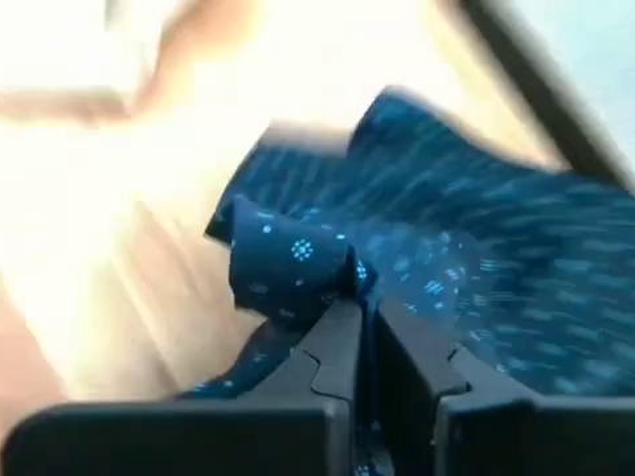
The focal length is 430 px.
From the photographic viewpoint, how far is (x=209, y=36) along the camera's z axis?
0.854 ft

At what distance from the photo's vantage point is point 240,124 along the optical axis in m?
0.249

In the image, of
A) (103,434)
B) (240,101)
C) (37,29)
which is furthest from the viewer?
(240,101)

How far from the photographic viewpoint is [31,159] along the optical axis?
0.223 metres

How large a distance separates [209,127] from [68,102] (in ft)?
0.247

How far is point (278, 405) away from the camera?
1.41 inches

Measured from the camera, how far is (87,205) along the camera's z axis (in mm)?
222

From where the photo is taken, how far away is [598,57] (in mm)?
269

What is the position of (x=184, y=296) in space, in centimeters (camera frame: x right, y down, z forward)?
(-6.7, 3.0, 21.9)

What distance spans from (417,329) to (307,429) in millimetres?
52

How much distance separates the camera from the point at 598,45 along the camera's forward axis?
0.265 meters

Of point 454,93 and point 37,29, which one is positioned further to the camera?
point 454,93

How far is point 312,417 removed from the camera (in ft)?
0.114

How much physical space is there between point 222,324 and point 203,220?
56mm

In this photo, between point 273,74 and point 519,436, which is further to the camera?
point 273,74

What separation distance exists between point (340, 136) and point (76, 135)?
5.72 inches

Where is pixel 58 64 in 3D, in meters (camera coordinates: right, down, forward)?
(-0.126, -0.085, 0.211)
